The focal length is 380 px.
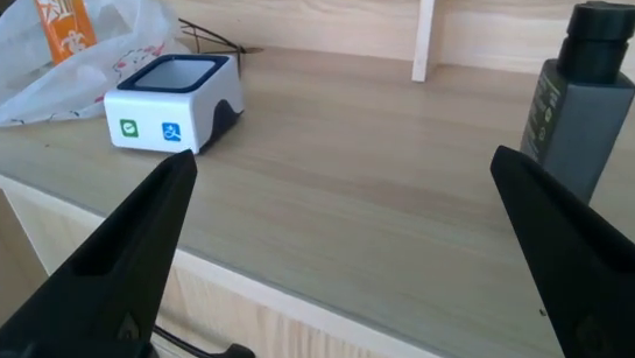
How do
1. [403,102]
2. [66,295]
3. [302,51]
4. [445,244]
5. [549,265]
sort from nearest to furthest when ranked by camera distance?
[66,295] → [549,265] → [445,244] → [403,102] → [302,51]

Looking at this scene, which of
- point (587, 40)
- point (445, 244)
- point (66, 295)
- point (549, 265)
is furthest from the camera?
point (445, 244)

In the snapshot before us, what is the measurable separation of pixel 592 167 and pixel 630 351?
191 millimetres

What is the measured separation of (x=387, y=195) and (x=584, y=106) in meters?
0.140

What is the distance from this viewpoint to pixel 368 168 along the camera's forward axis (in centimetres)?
33.4

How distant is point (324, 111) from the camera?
451 millimetres

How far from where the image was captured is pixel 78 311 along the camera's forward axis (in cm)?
6.6

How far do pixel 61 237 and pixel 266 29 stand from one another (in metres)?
0.535

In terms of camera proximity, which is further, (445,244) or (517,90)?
(517,90)

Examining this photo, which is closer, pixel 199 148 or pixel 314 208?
pixel 314 208

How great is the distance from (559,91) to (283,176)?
20.7 cm

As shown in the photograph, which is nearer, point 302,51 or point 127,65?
point 127,65

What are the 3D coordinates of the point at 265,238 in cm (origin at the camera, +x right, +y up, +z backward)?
(-3.6, -4.0, -26.0)

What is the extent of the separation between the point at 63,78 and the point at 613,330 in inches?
20.35

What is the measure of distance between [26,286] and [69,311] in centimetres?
142.7

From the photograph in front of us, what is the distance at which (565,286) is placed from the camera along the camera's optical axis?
87 mm

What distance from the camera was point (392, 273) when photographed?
0.229 m

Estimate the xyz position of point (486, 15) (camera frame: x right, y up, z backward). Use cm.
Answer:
(24.5, 23.7, -54.4)

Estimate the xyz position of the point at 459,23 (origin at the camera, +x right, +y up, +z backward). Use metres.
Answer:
(0.214, 0.234, -0.567)

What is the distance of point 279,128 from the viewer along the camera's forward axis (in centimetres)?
41.2

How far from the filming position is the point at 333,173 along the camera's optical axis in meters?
0.330

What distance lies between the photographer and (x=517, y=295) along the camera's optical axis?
0.692 ft

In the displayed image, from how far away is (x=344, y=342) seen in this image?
21.7 centimetres
